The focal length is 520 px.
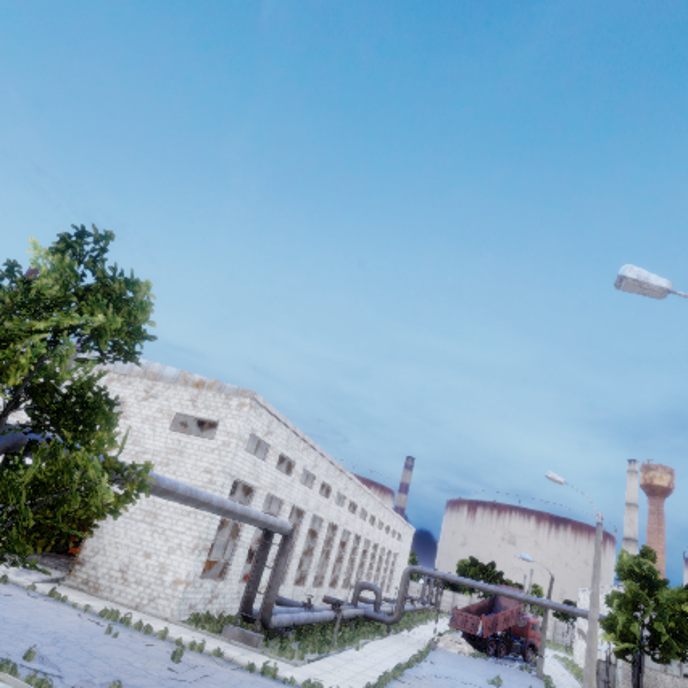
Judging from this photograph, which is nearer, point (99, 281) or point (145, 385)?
point (99, 281)

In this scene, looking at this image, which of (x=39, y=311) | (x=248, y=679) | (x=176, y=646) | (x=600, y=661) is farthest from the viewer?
(x=600, y=661)

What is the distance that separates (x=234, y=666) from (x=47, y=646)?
6.43m

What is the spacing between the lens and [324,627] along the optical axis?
32626mm

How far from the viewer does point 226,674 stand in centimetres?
1837

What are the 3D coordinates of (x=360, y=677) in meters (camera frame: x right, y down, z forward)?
(0.79, 14.83, 23.27)

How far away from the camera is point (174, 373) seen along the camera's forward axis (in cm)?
3061

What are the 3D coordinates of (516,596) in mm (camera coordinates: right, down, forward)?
(13132, 19166, 38711)

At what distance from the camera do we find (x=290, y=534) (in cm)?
2493

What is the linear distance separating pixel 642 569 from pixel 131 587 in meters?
31.4

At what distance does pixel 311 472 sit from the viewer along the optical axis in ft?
127

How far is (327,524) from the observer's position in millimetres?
43594

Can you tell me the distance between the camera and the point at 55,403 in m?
9.98

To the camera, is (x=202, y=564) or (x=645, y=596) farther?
(x=645, y=596)

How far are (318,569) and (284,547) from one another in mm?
22979

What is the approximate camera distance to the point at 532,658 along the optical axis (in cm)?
4714

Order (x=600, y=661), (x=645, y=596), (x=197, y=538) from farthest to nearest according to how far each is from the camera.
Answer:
1. (x=600, y=661)
2. (x=645, y=596)
3. (x=197, y=538)

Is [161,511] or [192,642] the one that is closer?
[192,642]

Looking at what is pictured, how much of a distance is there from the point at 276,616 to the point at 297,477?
11609 mm

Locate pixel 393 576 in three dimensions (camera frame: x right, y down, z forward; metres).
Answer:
(7.26, 32.76, 73.17)

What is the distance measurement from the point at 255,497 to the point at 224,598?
5451 millimetres

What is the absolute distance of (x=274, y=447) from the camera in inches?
1270

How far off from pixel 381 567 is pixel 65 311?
62807 millimetres
